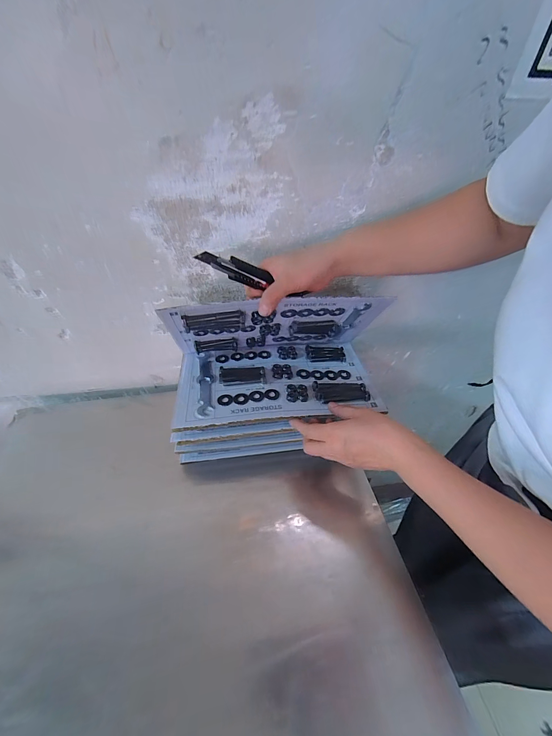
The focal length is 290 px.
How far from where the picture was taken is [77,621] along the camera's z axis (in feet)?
1.12

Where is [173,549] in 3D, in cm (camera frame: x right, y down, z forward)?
(-14.4, 25.6, 40.9)

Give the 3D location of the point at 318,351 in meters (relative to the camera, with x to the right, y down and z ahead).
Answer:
(0.081, -0.032, 0.559)

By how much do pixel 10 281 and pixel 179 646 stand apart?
0.54 meters

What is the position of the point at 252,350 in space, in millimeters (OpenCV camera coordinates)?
(-45, -34, 554)

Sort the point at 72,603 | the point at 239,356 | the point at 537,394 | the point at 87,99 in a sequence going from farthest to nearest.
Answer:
the point at 239,356 > the point at 72,603 > the point at 87,99 > the point at 537,394

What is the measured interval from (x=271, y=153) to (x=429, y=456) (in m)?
0.41

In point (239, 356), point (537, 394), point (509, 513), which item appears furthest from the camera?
point (239, 356)

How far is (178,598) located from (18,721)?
0.16m

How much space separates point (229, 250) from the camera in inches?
17.42

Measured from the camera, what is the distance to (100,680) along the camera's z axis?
303 millimetres

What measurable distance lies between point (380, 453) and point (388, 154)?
15.58 inches

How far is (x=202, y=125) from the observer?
34.4cm

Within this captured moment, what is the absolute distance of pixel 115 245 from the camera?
0.41 meters

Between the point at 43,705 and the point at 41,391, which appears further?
the point at 41,391

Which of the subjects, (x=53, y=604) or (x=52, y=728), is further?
(x=53, y=604)

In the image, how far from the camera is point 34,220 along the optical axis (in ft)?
1.25

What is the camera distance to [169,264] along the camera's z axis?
0.45m

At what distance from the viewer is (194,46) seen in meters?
0.29

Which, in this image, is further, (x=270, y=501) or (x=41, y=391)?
(x=41, y=391)

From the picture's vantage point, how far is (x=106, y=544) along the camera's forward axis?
40.4 cm

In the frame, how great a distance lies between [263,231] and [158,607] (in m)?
0.52

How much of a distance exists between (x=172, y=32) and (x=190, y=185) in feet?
0.43
